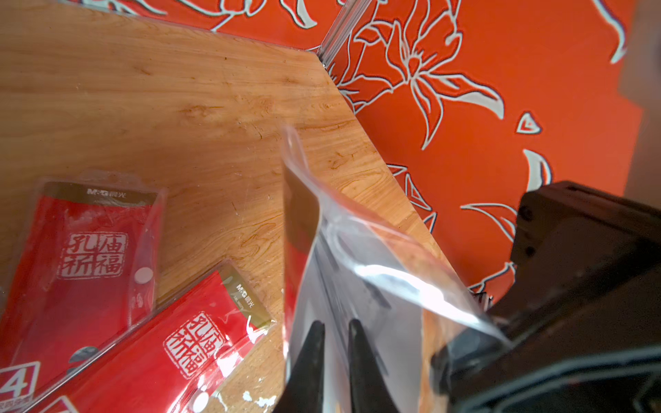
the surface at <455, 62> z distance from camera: 0.488 metres.
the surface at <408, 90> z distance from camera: 0.561 metres.
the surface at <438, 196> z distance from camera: 0.591 metres.
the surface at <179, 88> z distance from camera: 0.310 metres.
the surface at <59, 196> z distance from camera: 0.193 metres.
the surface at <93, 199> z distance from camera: 0.205 metres.
